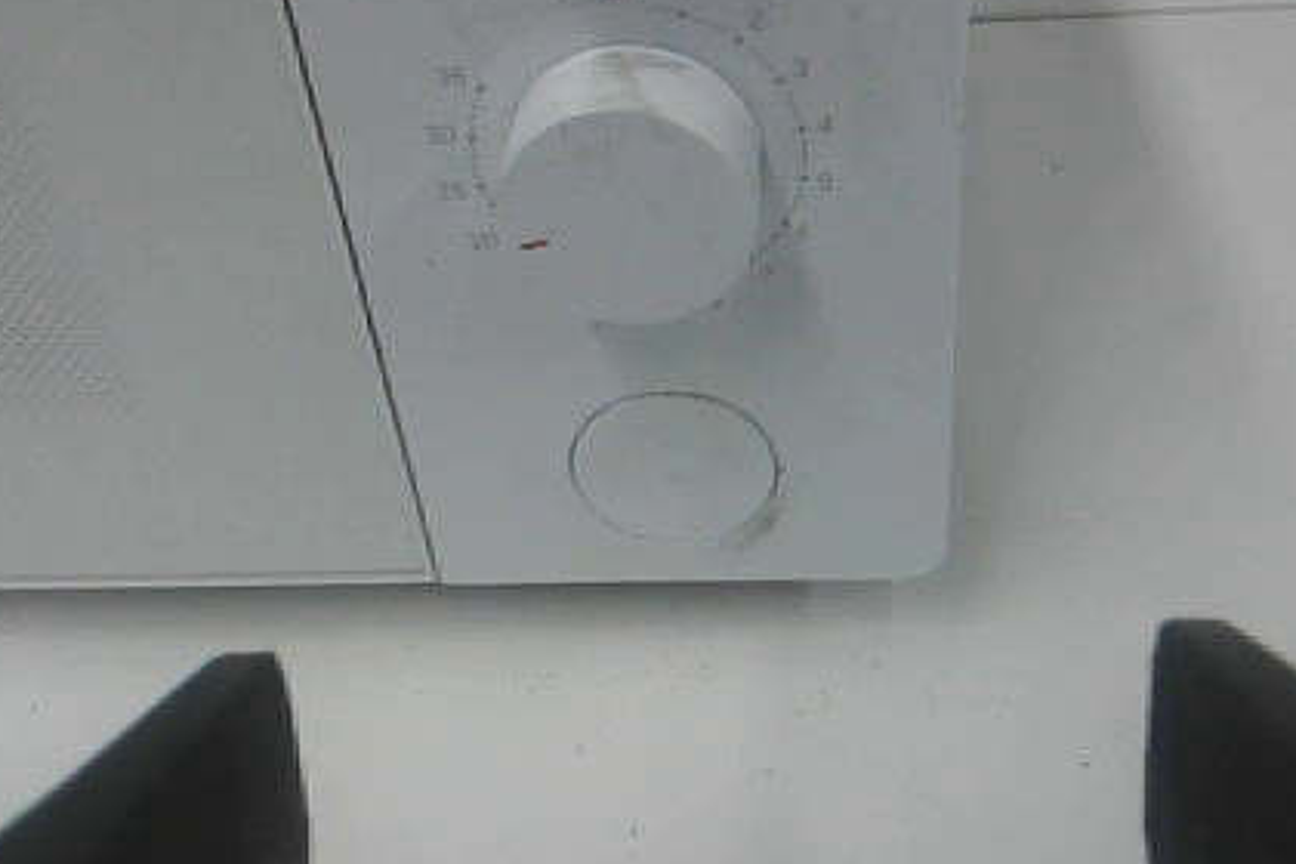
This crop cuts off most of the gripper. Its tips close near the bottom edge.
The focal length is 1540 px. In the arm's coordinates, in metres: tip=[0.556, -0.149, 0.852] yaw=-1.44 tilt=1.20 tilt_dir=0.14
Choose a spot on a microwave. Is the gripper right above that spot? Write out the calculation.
Microwave: at (328, 118)
Spot straight below the gripper: below the picture
Gap right in the picture ≈ -0.056 m
Gap up in the picture ≈ 0.129 m
Picture right, in the arm's axes = (cos(yaw), sin(yaw)) = (cos(-1.44), sin(-1.44)) = (0.130, -0.991)
Picture up, in the arm's axes = (-sin(yaw), cos(yaw)) = (0.991, 0.130)
Move = gap right × picture right + gap up × picture up = -0.056 × (0.130, -0.991) + 0.129 × (0.991, 0.130) = (0.121, 0.072) m
New position = tip + move = (0.556, -0.149) + (0.121, 0.072) = (0.677, -0.077) m
Length of the move = √(0.121² + 0.072²) = 0.141 m
Lined up (within 0.02 m)? 0.141 ≥ 0.02, so no
